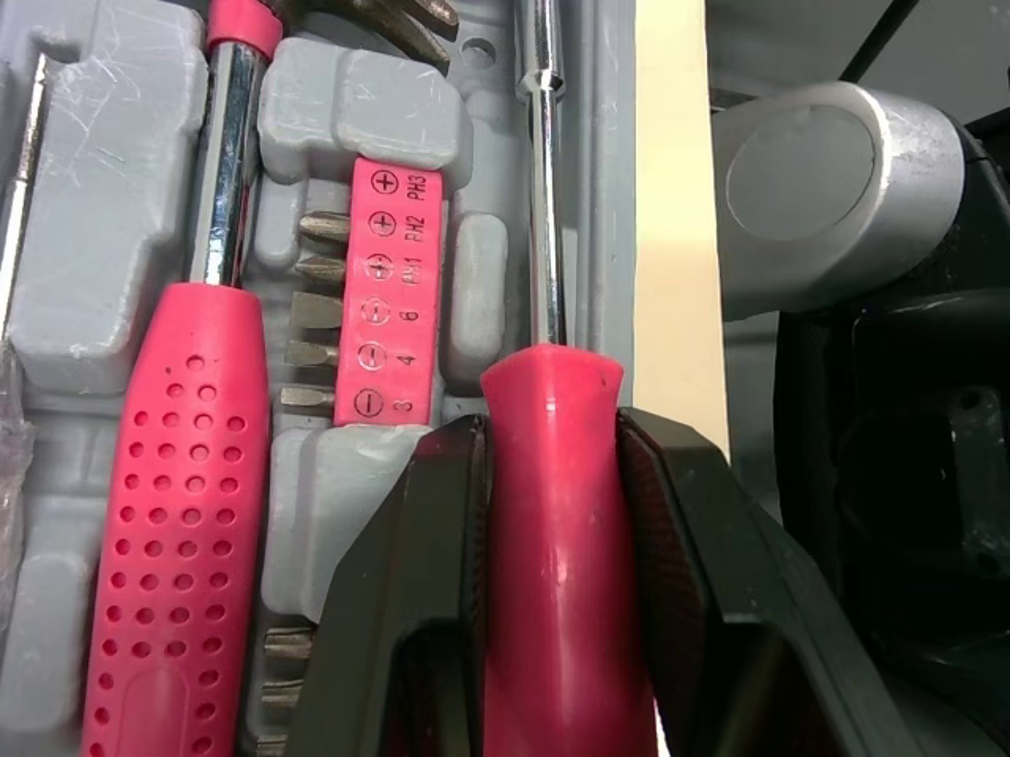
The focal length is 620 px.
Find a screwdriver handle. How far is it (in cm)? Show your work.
Location: (177, 574)
Endpoints: (108, 516), (257, 531)
Size in the image = √((257 − 108)² + (531 − 516)²) = 150 px
True size ≈ 2.2 cm
Depth = focal length × true size / size in the image = 620 × 2.2 / 150 = 9.1 cm
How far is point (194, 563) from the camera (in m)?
0.09
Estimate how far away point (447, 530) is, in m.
0.07
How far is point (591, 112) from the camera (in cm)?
12.4
